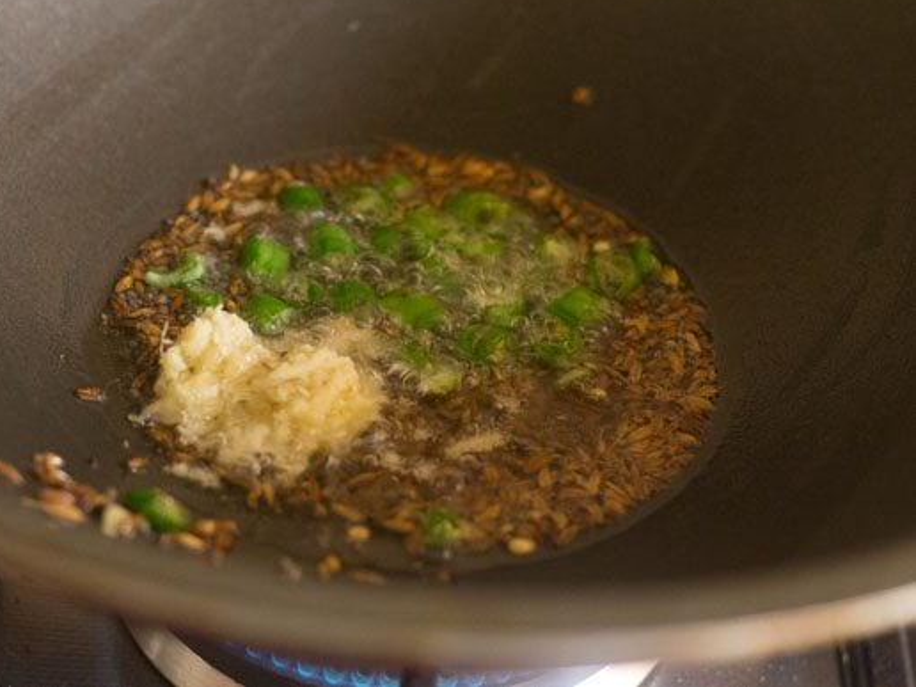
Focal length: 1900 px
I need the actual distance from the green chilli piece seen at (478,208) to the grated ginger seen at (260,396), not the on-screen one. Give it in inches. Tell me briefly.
It's about 2.1 inches.
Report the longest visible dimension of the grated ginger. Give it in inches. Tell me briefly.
Estimated 1.1 inches.
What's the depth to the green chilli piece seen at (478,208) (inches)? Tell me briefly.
Somewhere near 10.7 inches.
